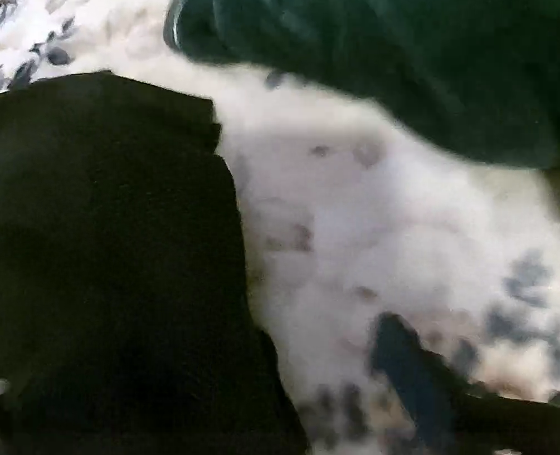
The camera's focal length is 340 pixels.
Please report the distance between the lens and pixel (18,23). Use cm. 21.3
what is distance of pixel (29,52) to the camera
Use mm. 206
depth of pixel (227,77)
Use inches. 8.0
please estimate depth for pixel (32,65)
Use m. 0.203
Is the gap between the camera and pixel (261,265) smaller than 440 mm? yes
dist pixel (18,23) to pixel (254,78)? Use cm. 25.1
